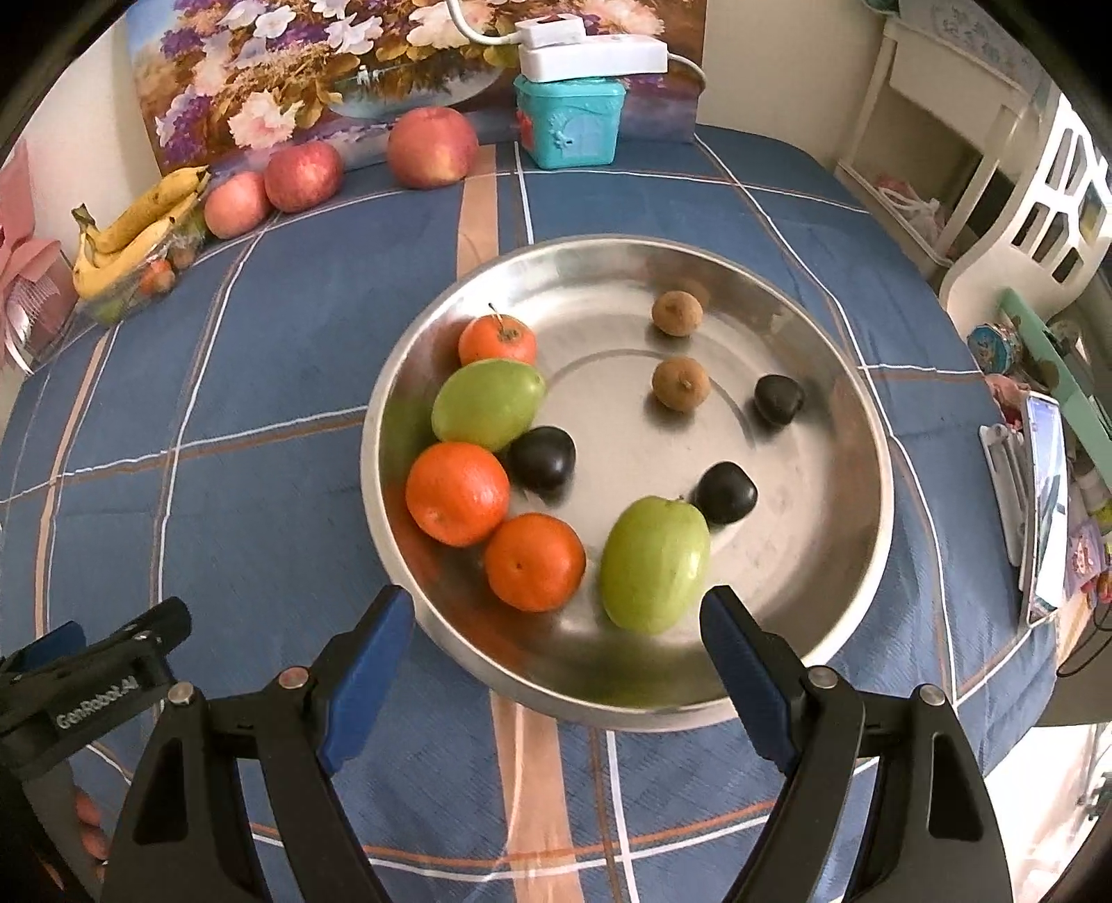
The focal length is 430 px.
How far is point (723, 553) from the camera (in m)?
0.168
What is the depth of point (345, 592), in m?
0.160
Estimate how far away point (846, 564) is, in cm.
14.4
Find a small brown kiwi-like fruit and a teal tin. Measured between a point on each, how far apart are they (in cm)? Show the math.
Small brown kiwi-like fruit: pixel (681, 383), depth ≈ 17.6 cm
Teal tin: pixel (569, 120), depth ≈ 24.5 cm
Gap in the image plane ≈ 23.9 cm
Depth gap = 24.5 − 17.6 = 6.9 cm
Total distance = √(gap in the image plane² + depth gap²) = √(23.9² + 6.9²) = 24.9 cm
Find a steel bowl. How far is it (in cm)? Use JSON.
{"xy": [805, 559], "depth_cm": 16.2}
